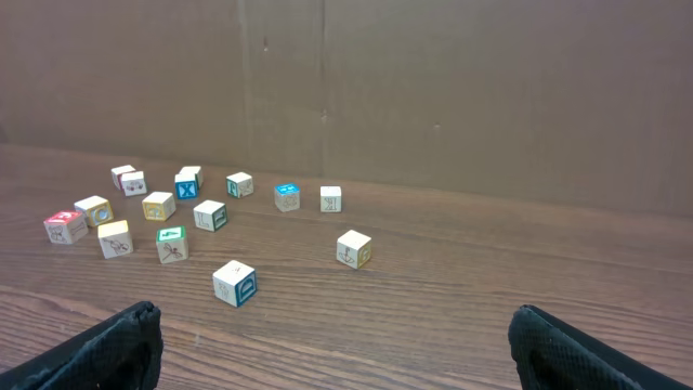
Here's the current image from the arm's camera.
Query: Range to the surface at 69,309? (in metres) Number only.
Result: 0.340
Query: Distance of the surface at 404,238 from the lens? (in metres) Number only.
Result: 0.470
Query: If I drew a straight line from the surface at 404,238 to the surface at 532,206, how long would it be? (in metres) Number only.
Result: 0.250
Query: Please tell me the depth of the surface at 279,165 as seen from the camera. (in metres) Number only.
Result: 0.667
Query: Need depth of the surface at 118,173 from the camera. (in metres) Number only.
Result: 0.566
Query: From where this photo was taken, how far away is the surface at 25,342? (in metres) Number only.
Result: 0.305
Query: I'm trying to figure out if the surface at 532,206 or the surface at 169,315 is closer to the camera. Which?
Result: surface at 169,315
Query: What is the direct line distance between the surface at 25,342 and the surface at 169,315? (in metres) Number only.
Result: 0.115
